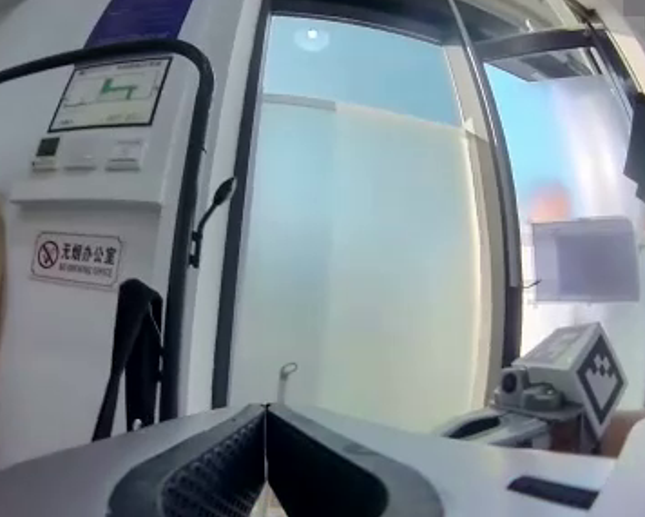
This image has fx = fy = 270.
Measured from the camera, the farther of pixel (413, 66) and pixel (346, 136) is pixel (413, 66).
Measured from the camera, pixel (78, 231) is 465mm away.
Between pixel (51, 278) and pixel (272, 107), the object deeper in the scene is pixel (272, 107).
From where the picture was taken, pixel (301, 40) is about 1095mm away.
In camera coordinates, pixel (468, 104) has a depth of 1123mm.
